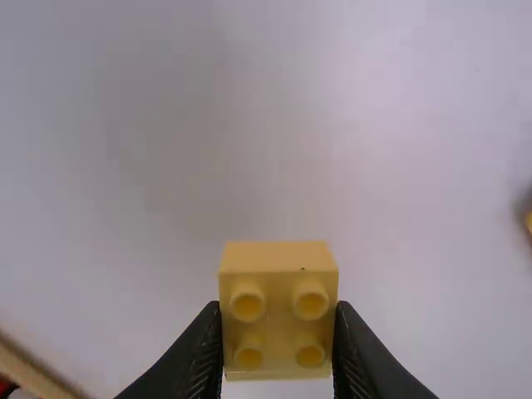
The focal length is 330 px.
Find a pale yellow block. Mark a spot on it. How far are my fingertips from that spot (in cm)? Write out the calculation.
Where the fingertips would meet: pixel (274, 320), depth ≈ 9.5 cm
Pale yellow block: pixel (278, 286), depth ≈ 8.4 cm
Forward = object depth − fingertip depth = 8.4 − 9.5 = -1.1 cm
Right of the fingertips ≈ 0.1 cm
Down from the fingertips ≈ -1.3 cm
Total distance = √(forward² + right² + down²) = √((-1.1)² + 0.1² + (-1.3)²) = 1.7 cm
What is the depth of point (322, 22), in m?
0.130
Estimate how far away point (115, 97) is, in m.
0.144
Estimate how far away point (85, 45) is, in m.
0.136
